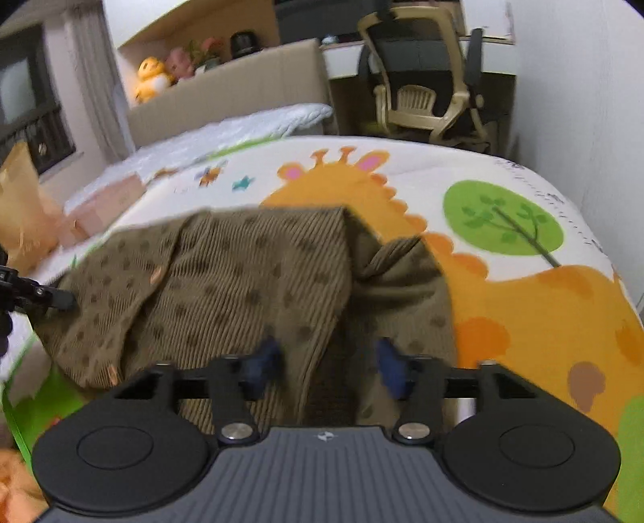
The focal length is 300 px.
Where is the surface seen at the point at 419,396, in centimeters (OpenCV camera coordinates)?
(2.4, 3.2, 7.0)

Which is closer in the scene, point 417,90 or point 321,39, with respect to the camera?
point 417,90

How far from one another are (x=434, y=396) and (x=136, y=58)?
2637mm

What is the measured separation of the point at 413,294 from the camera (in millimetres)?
183

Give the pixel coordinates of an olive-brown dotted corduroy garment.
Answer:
(226,282)

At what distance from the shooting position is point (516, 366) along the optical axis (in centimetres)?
15.9

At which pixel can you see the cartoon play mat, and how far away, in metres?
(543, 290), 0.200 metres

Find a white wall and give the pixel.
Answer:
(580, 81)

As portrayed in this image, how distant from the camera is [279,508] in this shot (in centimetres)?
3.7

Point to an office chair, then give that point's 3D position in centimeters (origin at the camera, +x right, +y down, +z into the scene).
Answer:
(427, 89), at (39.8, -71.2, 97.8)

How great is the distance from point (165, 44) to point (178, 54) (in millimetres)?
279

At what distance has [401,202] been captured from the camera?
13.59 inches

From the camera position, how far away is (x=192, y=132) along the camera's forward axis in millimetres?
1473

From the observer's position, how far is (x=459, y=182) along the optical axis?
36.0cm

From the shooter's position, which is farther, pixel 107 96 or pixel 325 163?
pixel 107 96

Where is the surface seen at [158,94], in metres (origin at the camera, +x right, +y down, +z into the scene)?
(-1.088, -1.161, 1.509)

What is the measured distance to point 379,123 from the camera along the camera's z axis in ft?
3.958

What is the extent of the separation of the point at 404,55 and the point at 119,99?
8.181ft

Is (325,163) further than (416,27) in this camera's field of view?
No

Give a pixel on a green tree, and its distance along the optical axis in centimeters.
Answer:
[503, 217], 28.7 centimeters

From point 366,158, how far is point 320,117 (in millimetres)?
861

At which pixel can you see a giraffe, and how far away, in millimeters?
(334,181), 422 millimeters

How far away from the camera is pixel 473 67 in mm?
748
